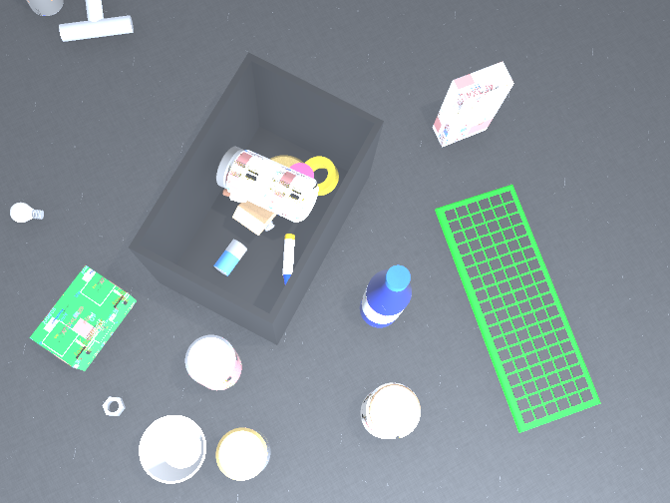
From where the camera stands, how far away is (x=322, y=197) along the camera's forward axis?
3.945 ft

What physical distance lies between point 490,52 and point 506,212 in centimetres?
28.1

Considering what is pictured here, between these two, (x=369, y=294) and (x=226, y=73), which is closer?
(x=369, y=294)

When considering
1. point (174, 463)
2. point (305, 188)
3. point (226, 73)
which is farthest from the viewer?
point (226, 73)

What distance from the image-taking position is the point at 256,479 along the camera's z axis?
1102 mm

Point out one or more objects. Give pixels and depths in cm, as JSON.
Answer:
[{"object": "bottle", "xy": [386, 296], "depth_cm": 99.5}, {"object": "box", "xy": [472, 103], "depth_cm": 108.7}, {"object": "battery", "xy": [230, 257], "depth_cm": 114.7}]

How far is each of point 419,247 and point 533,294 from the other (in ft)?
0.62

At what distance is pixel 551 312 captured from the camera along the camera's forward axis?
45.72 inches

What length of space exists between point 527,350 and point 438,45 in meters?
0.52

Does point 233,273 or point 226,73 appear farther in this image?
point 226,73

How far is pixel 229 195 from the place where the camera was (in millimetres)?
1091

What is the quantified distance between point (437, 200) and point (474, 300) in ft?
0.56

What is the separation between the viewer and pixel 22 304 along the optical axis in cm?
114.6

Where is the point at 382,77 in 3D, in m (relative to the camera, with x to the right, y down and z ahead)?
(0.077, -0.284, 1.258)

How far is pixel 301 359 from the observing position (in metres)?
1.15

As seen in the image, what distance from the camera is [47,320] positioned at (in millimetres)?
1075

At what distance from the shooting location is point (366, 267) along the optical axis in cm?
118.2

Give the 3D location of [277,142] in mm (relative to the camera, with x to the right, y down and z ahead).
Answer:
(-90, -172, 1220)
